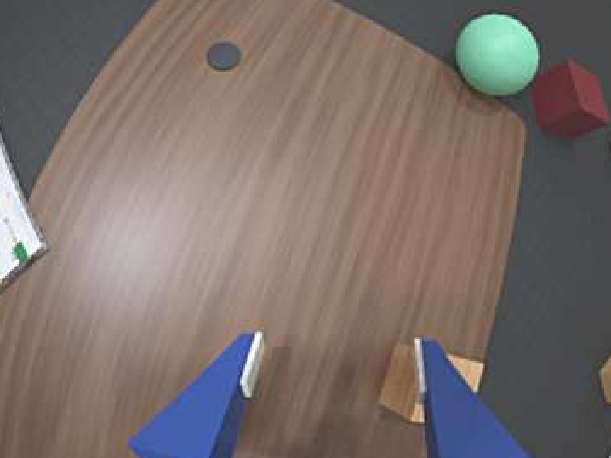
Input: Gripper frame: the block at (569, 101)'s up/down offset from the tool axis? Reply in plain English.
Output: The end-effector-frame vertical offset from the gripper line to the block at (569, 101) comes out to 77 millimeters up.
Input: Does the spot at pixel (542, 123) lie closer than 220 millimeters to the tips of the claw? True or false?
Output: false
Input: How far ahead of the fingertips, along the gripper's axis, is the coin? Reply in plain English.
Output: The forward offset of the coin from the gripper's fingertips along the gripper's pointing direction is 141 millimeters.
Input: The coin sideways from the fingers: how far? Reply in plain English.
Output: The left-right offset of the coin with respect to the end effector is 86 millimeters left.
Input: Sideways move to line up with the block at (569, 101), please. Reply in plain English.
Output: The arm's lateral step to align the jaws with the block at (569, 101) is 203 millimeters right.
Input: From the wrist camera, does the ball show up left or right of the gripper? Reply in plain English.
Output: With the gripper as reference, the ball sits to the right.
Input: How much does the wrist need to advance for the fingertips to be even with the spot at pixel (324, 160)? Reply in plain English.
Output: Projected onto the approach axis, the distance from the fingertips to the spot at pixel (324, 160) comes to 124 millimeters.
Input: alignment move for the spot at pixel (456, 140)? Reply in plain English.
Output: The lateral and vertical move bringing the gripper in line with the spot at pixel (456, 140) is 84 millimeters right and 38 millimeters up.
